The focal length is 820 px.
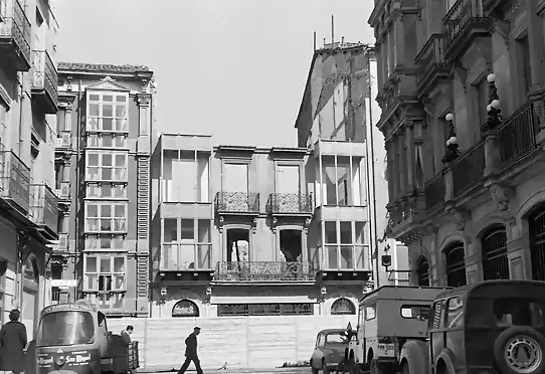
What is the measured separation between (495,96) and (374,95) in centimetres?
2747

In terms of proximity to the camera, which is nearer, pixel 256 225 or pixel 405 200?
pixel 405 200

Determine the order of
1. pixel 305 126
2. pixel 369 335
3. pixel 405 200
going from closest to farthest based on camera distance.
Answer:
1. pixel 369 335
2. pixel 405 200
3. pixel 305 126

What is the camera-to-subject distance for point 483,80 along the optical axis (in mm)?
20412

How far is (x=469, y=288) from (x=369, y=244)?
33.7 meters

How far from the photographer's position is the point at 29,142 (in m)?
16.3

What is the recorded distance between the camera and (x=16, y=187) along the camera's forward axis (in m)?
9.52

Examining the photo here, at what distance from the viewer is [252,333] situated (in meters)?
34.8

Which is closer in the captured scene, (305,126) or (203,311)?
(203,311)

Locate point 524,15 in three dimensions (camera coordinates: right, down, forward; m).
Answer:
(5.36, -3.64, 17.49)

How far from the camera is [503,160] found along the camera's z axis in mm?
17706

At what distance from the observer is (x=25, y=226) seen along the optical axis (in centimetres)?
1077

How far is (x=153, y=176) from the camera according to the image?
43.7m

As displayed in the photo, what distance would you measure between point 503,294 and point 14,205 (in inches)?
241

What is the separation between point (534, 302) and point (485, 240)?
9733 millimetres

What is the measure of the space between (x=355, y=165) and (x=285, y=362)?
14.4m

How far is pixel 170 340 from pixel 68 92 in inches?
621

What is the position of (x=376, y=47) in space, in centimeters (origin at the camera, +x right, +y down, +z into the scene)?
(367, -490, 2895)

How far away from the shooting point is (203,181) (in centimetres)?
4380

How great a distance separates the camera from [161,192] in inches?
1707

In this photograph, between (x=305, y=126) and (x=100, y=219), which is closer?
(x=100, y=219)

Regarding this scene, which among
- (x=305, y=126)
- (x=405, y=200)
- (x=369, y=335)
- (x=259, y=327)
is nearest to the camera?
(x=369, y=335)

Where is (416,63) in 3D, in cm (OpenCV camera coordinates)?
(431, -368, 2457)
